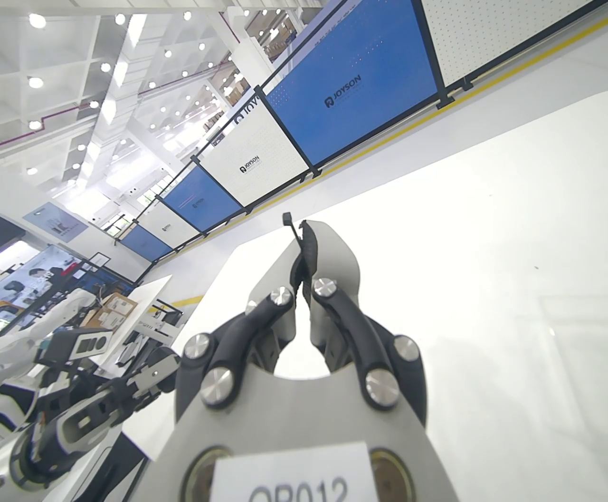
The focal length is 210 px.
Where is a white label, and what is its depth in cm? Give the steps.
Pixel: (324, 473)
Edge pixels: (214, 472), (372, 472)
Span in the image = 372 - 214 = 158 px
Real span: about 3.3 cm
Depth = focal length * real span / span in the image = 210 * 3.3 / 158 = 4.4 cm
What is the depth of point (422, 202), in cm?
41.0
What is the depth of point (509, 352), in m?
0.20
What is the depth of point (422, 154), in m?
1.59
